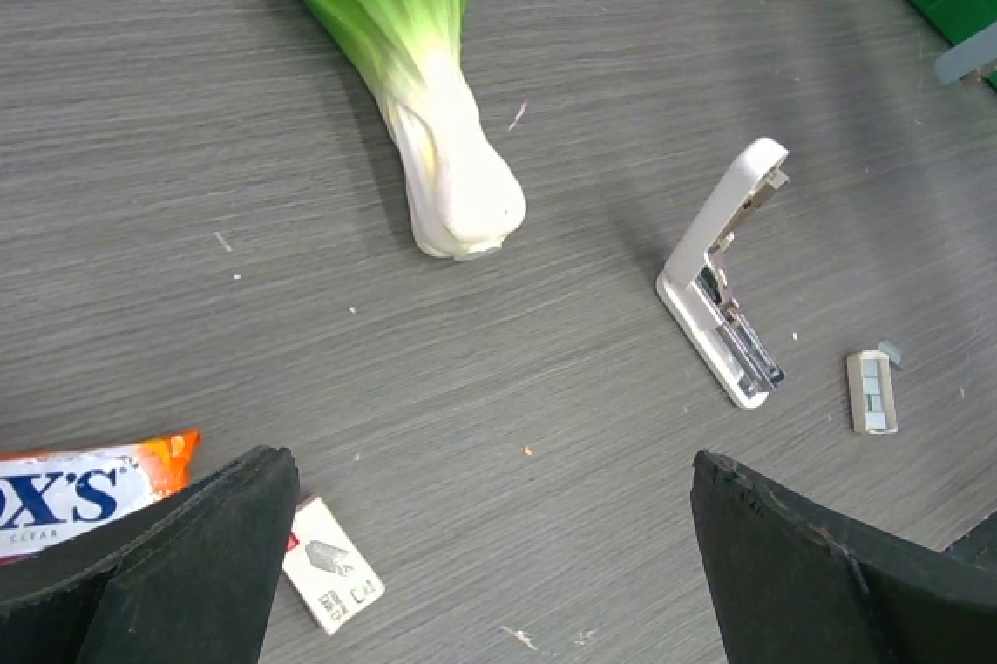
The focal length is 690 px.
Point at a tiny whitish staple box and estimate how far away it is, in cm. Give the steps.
Location: (328, 570)
Edge pixels: (294, 585), (352, 543)
Span in pixels = sqrt((352 - 294)**2 + (585 - 543)**2) = 72 px
Actual span ~ 3.0 cm
Depth = focal length * actual span / span in pixels = 690 * 3.0 / 72 = 28.8 cm
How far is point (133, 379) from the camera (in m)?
0.296
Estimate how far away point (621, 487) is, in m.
0.394
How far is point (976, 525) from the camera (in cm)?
52.8
